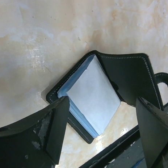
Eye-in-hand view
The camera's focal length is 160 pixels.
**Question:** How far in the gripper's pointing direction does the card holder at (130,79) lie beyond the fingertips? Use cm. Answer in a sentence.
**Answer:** Depth-wise, along the approach, the card holder at (130,79) lies in front of the fingers by 4.2 cm.

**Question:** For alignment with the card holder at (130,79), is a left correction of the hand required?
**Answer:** No

